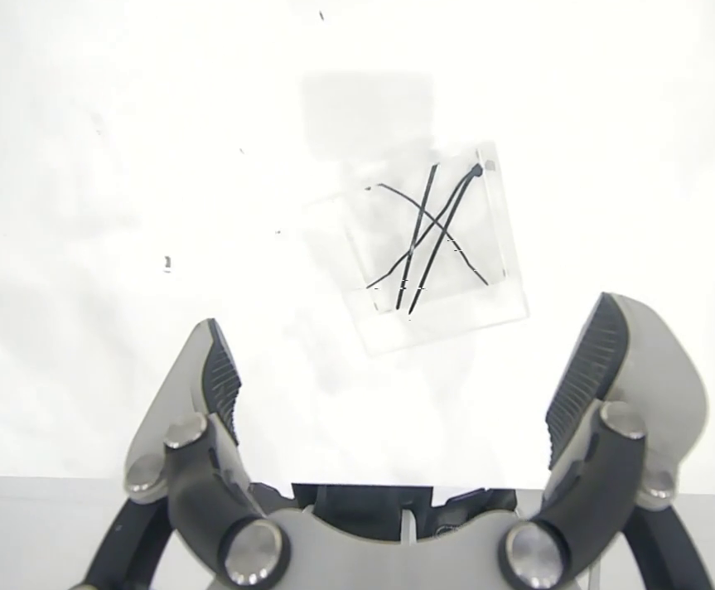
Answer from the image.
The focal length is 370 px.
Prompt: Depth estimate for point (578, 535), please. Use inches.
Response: 2.3

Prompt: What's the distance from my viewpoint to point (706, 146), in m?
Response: 0.172

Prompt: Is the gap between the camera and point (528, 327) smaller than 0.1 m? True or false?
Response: false

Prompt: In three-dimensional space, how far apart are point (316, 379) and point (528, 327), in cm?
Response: 15.7

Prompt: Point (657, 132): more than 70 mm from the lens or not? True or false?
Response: true

